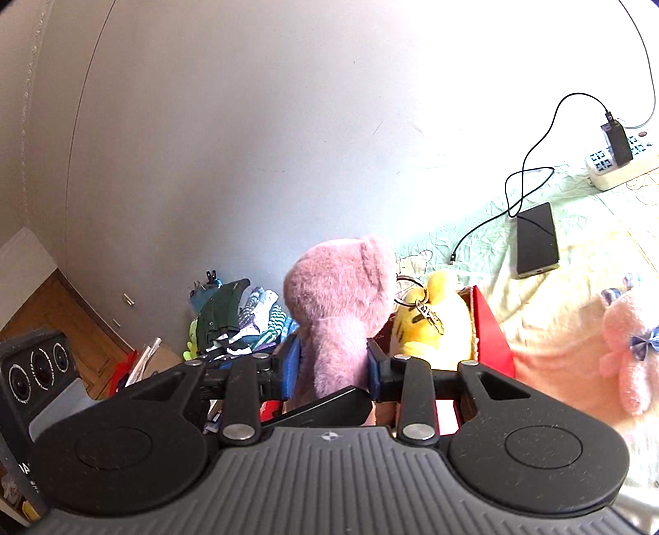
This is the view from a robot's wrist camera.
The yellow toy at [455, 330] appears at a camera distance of 0.23 m.
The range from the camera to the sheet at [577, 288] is 0.30 m.
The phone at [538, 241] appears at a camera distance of 0.40 m.
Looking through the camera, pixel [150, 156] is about 0.83 m away.
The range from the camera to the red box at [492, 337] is 0.26 m.
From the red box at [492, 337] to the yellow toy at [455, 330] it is 0.07 m.
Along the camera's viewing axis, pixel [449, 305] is 0.24 m out.
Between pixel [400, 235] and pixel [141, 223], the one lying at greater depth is pixel [141, 223].
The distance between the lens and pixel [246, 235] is 0.91 m.
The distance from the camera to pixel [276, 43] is 0.54 m.
